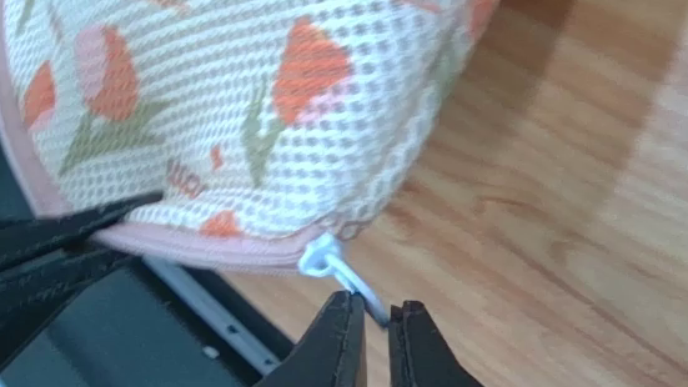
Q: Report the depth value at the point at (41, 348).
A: About 382 millimetres from the camera.
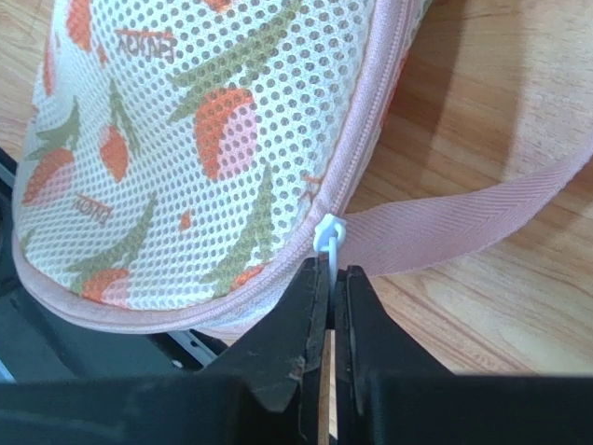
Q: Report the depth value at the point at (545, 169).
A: About 156 millimetres from the camera.
